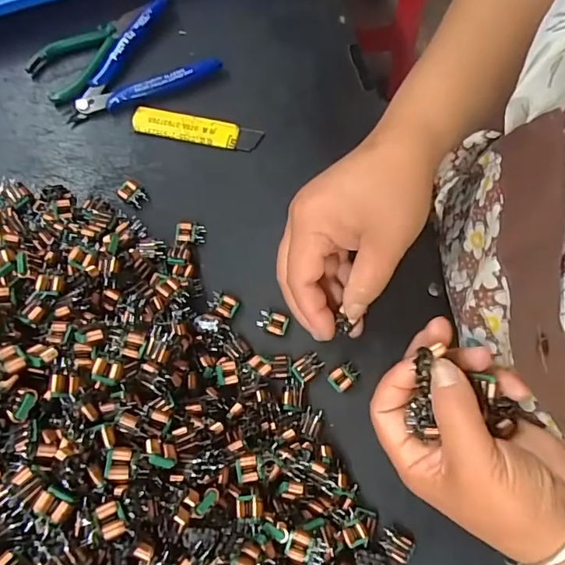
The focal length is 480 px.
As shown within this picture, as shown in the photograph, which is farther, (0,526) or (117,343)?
(117,343)

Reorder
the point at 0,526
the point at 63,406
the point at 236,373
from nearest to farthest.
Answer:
the point at 0,526, the point at 63,406, the point at 236,373

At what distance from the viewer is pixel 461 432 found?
224 mm

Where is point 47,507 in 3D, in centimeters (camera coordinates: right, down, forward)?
(-10.3, 9.9, 20.6)

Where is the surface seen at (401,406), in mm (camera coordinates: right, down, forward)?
(64, 67, 260)

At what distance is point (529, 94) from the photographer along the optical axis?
0.748ft

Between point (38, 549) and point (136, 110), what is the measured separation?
298 millimetres

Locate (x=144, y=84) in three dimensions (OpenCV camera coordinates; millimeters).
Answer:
(-104, -149, 368)

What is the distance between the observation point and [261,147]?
1.204 feet

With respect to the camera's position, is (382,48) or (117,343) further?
(382,48)

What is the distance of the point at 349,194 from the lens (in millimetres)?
260

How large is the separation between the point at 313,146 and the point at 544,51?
0.585 feet

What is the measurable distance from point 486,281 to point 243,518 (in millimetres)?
177

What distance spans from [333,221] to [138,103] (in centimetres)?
20.4

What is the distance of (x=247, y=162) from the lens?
1.197 feet

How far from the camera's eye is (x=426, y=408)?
249 millimetres

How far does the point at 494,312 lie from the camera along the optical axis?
0.836ft

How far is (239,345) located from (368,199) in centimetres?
12.7

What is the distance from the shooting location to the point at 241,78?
0.384 m

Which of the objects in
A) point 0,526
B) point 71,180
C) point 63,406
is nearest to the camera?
point 0,526

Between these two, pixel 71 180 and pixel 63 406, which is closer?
pixel 63 406

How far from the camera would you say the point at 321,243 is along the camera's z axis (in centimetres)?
26.9

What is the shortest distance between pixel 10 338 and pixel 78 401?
54mm
